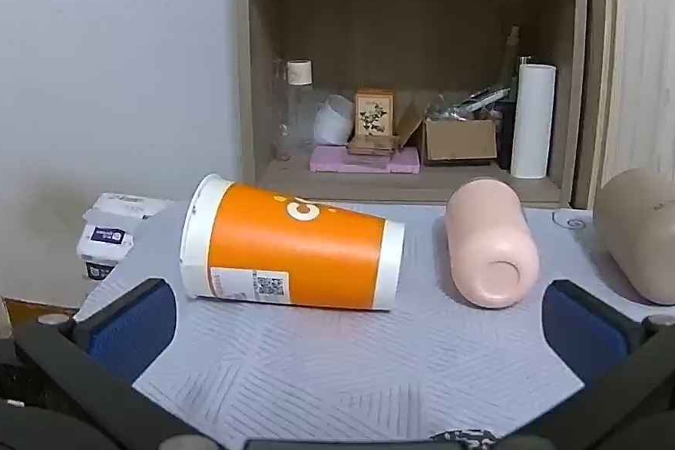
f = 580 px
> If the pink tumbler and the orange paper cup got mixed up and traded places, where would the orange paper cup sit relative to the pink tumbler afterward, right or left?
right
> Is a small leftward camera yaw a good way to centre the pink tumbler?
no
